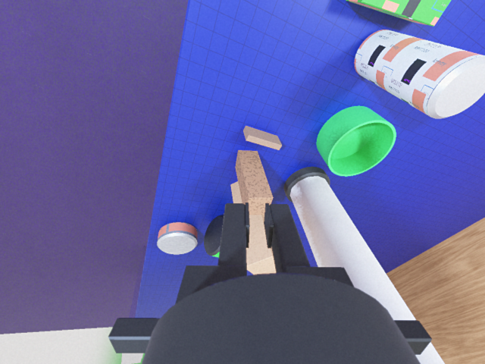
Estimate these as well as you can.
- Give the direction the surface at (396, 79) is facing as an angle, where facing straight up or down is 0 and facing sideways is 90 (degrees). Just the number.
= 90
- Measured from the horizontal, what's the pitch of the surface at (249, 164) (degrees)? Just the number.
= 90
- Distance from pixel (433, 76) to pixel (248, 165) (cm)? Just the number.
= 22.1
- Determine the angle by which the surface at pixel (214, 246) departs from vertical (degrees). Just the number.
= 1
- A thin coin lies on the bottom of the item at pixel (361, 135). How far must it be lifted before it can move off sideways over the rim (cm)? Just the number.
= 4.4
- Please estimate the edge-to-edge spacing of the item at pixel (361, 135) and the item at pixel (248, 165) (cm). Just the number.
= 10.4
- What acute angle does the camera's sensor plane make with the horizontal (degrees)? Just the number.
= 45
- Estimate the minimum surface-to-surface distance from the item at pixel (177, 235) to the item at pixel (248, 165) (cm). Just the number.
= 18.2
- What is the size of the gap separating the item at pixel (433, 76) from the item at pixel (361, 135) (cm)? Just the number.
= 4.4
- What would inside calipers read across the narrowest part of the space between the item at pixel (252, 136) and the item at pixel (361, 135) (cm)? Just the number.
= 7.1
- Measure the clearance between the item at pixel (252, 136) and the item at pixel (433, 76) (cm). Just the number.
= 13.6
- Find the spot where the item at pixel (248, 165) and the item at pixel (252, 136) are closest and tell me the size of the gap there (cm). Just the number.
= 2.8
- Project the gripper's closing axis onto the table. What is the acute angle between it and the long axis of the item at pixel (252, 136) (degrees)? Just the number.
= 22
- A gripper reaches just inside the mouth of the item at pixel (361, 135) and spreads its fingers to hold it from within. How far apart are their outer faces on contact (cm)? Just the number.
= 9.8
